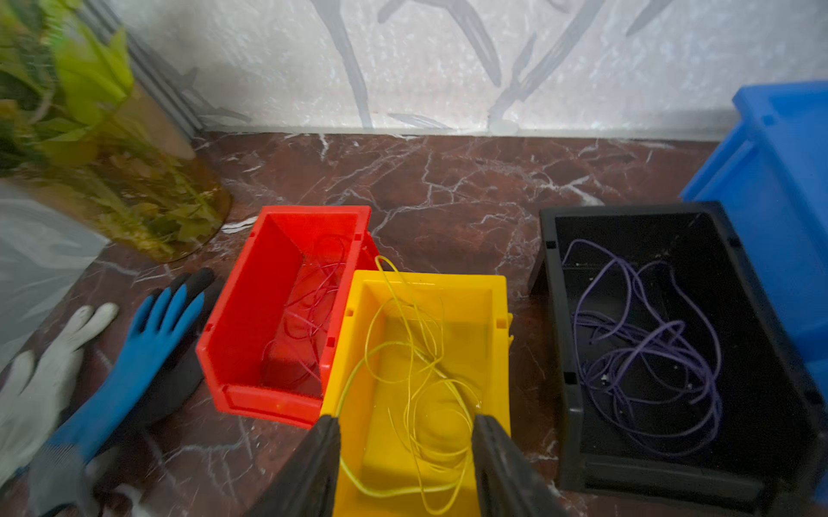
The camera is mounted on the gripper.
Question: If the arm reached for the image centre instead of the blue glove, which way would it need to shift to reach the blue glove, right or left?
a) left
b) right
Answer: a) left

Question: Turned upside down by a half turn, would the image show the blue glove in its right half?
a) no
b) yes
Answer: b) yes

